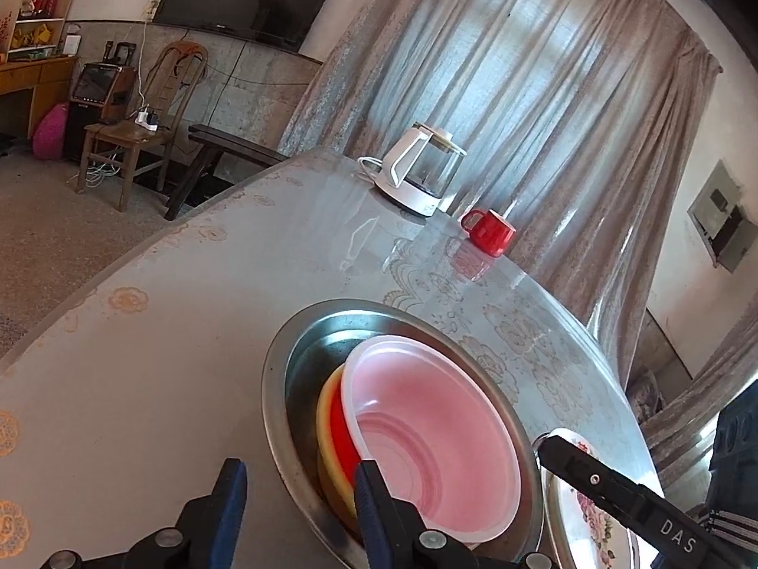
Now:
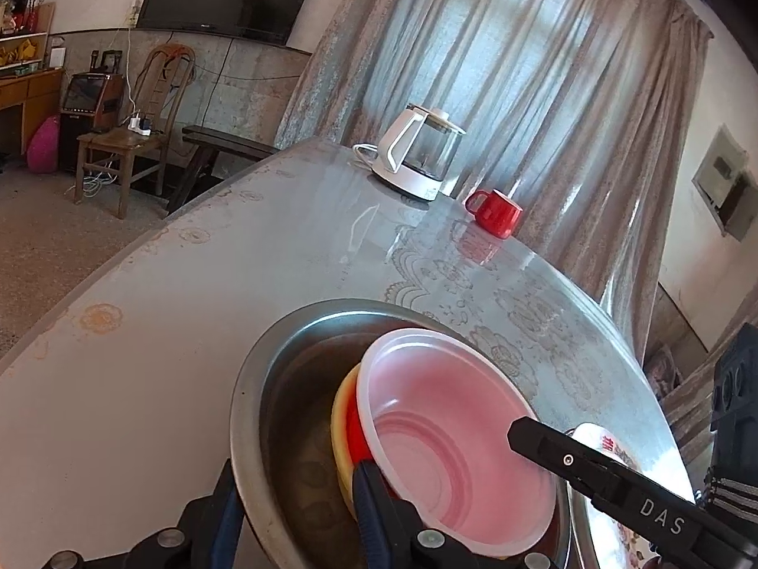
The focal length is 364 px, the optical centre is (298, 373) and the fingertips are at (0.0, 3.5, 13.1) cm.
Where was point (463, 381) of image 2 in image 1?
[439, 388]
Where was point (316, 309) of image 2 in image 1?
[328, 304]
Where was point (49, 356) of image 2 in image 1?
[79, 330]
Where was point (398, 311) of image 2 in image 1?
[399, 314]
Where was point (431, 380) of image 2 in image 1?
[408, 385]
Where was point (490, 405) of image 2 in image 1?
[462, 412]
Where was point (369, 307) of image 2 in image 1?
[374, 308]
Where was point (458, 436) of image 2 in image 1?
[429, 437]
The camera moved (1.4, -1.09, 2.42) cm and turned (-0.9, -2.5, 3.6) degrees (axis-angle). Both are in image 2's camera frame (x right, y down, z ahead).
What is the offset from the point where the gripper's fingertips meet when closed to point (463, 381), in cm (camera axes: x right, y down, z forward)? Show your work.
Match in image 1: (439, 388)
Lens distortion: too large to triangulate
Depth ~ 18.0 cm
Right of the camera ~ 8.9 cm
Down from the camera ~ 0.4 cm
From the fingertips = (right, down, depth) - fingertips = (8.9, 0.4, 18.0) - (0.0, 3.5, 13.1) = (8.9, -3.1, 4.9) cm
Is that point where the fingertips would close? no
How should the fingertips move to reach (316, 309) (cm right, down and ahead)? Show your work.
Match in image 1: (328, 304)
Lens distortion: small
With the camera's turn undone = (328, 304) rotated by (0.9, 2.5, -3.6) degrees = (340, 295)
Parallax in x = 340 - 316 = 24 px
Pixels from centre = 340 - 298 = 42 px
Depth = (focal length * move right - pixels from centre * move ahead) / parallax = (364 * 1.4 - 42 * 2.42) / 24 = (509.6 - 101.64) / 24 = 407.96 / 24 = 17.0 cm
Right of the camera = (x - centre x) * depth / focal length = (316 - 298) * 17.0 / 364 = 0.8 cm
Down from the camera = (y - centre y) * depth / focal length = (309 - 373) * 17.0 / 364 = -3.0 cm
From the fingertips = (right, down, depth) - fingertips = (0.8, -3.0, 17.0) - (0.0, 3.5, 13.1) = (0.8, -6.5, 3.9) cm
Is that point where the fingertips would close? no
